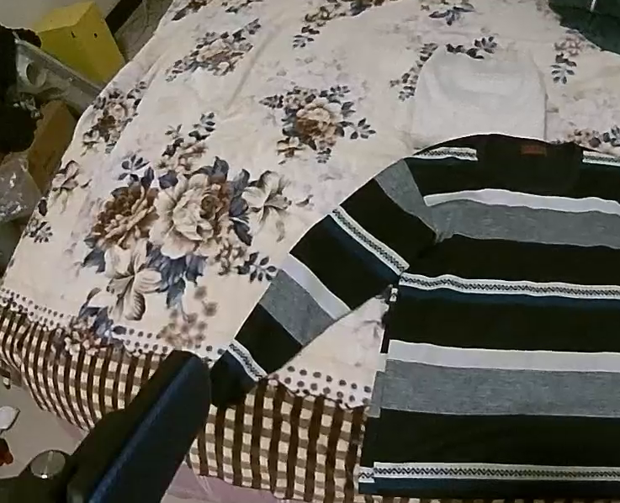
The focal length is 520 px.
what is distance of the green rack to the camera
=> No green rack in this image
So how far away from us is pixel (186, 230) in this picture?
=> 86.0cm
How far is the floral cream quilt seen at (267, 70) from me, looking through this camera?
=> 101.7cm
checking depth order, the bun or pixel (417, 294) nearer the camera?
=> No bun in this image
Point to a folded white garment, then give the depth in centimeters.
=> (481, 91), 86.1cm
